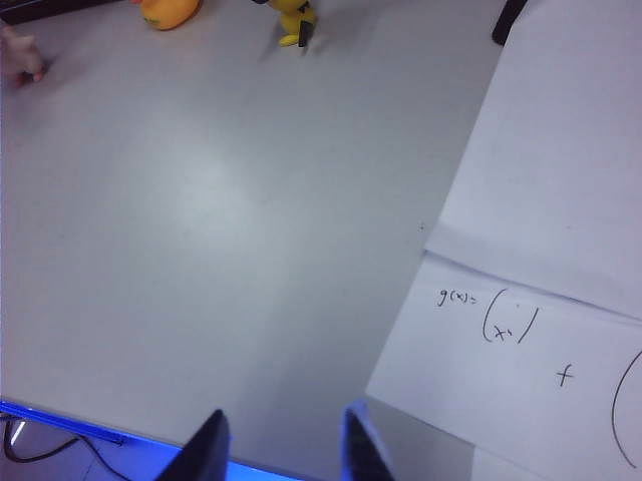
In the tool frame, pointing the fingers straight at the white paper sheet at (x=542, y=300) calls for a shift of 8.6 cm right and 2.4 cm down.
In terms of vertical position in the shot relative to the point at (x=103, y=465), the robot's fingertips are further up.
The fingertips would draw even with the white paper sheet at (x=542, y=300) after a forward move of 7.0 cm.
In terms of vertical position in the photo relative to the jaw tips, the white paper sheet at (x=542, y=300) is further up.
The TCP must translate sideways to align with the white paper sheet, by 8.6 cm right.
